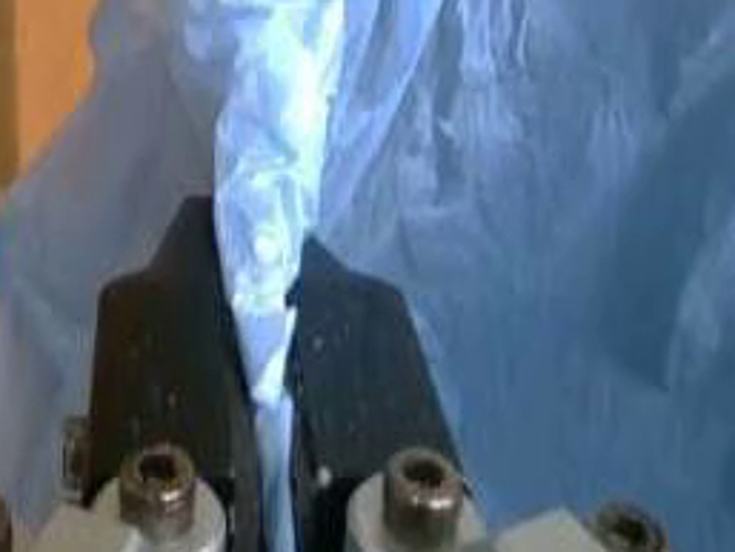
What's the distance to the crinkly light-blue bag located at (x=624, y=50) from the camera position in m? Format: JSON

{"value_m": 0.204}

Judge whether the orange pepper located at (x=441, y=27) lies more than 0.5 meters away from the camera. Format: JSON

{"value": null}

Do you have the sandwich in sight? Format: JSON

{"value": false}

